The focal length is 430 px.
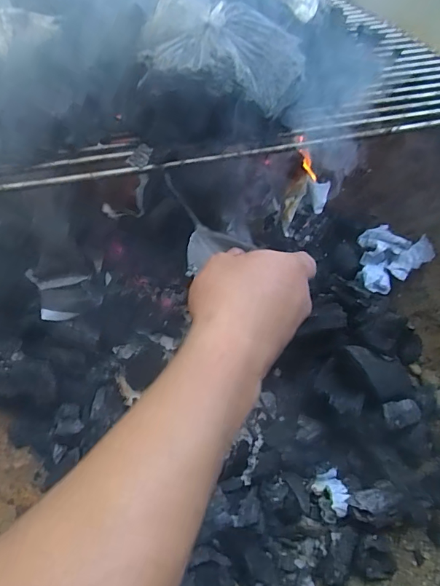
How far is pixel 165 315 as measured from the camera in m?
0.472

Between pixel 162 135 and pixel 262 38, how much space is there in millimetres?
112

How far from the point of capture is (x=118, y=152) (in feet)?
1.142

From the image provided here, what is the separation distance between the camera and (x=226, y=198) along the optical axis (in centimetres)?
46.7

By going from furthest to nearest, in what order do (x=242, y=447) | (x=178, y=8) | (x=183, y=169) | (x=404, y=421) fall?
(x=183, y=169), (x=242, y=447), (x=404, y=421), (x=178, y=8)

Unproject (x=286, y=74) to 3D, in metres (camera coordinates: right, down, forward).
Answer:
(0.053, -0.174, 0.341)

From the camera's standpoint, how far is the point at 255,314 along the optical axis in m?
0.245

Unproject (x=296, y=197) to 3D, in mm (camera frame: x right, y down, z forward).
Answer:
(84, -104, 467)

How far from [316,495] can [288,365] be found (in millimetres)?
123

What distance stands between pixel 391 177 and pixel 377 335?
0.258 metres

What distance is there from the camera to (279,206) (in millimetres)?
454

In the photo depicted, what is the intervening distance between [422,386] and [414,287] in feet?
0.397

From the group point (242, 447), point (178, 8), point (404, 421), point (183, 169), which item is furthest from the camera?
point (183, 169)

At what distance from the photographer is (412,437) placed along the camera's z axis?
37.6 centimetres

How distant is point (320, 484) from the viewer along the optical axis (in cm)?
37.9

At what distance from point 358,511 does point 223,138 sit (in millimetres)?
327

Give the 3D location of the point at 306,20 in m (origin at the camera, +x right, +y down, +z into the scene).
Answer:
(0.079, -0.248, 0.390)

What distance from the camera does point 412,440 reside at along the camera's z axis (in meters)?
0.378

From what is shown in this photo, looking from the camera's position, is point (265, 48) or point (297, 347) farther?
point (297, 347)

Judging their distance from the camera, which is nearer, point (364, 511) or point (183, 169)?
point (364, 511)

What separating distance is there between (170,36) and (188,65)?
0.032 meters

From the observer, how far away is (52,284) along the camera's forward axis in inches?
16.09
